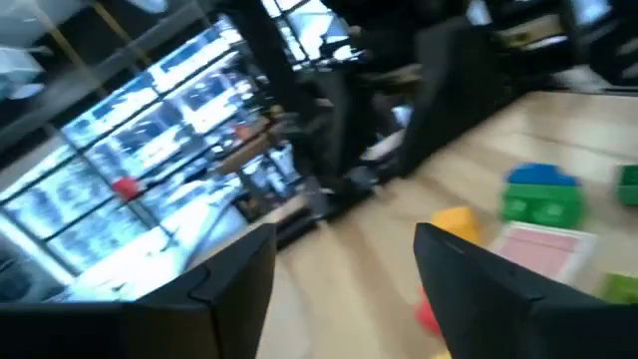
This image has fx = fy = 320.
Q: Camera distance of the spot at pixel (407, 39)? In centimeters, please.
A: The camera sees the spot at pixel (407, 39) at a depth of 20.0 centimeters.
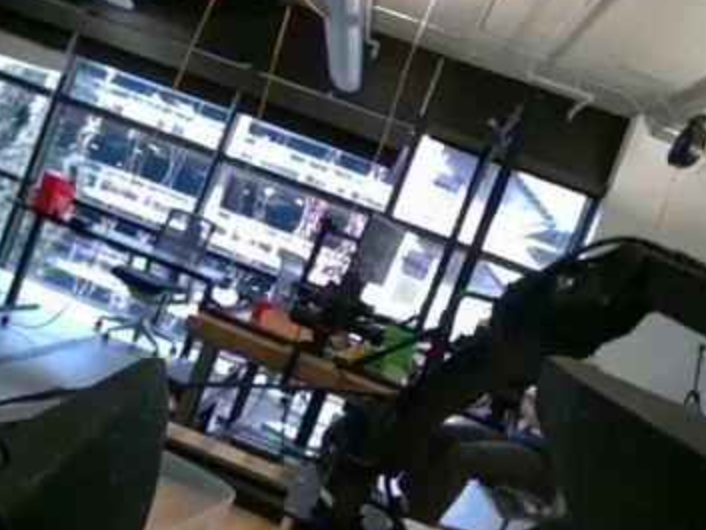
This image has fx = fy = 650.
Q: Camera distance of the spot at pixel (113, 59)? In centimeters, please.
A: The camera sees the spot at pixel (113, 59) at a depth of 478.6 centimeters.
